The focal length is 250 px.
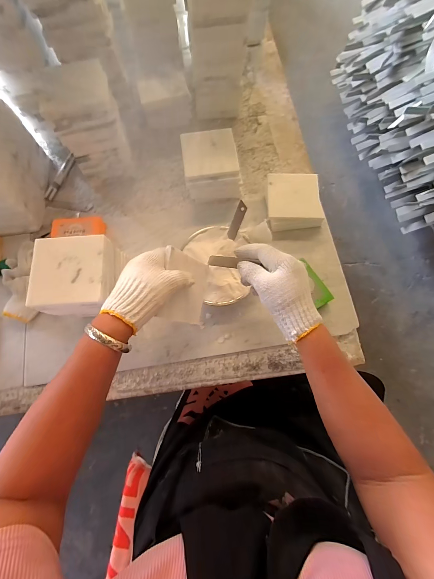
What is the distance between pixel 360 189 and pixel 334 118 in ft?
1.559

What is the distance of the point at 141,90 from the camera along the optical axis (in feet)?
1.752

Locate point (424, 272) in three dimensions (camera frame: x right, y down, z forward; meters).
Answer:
(1.137, -0.095, 1.392)

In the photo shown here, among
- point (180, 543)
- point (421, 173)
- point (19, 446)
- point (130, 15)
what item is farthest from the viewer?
point (421, 173)

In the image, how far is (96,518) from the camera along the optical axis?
1.129 meters

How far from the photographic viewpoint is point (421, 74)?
115.6 centimetres

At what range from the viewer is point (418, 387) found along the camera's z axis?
4.020 feet

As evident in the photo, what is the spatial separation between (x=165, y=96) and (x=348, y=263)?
1290mm

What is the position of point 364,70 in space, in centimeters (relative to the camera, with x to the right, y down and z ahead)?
(81.0, -120.1, 139.5)

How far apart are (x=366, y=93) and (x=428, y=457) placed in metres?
1.884

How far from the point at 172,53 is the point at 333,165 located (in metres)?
1.474

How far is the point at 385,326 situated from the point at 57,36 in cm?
158.5

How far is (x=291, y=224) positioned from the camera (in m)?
0.499

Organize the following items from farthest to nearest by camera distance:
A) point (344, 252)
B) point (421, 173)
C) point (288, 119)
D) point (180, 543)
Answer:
point (344, 252)
point (421, 173)
point (288, 119)
point (180, 543)

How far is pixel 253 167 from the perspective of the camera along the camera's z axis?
0.583 meters

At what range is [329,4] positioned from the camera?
74.54 inches

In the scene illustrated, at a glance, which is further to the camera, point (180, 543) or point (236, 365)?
point (236, 365)

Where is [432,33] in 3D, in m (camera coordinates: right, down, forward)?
(0.937, -1.113, 1.106)

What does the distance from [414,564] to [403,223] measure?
146.6 centimetres

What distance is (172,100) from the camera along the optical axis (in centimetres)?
53.5

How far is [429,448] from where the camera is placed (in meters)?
1.211

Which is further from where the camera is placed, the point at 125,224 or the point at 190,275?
the point at 125,224

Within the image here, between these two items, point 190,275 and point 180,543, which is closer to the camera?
point 180,543
